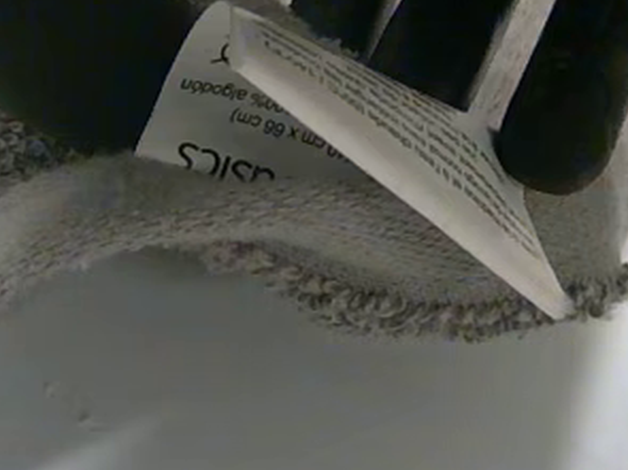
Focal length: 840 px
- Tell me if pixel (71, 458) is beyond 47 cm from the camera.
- no
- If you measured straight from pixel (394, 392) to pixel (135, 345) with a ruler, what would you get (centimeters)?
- 7.5 cm
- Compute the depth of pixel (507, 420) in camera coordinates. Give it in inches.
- 9.8 in
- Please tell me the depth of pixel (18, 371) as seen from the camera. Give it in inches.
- 8.9 in
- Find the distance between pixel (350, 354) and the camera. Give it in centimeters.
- 25.0 cm
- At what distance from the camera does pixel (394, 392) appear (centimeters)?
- 24.4 cm
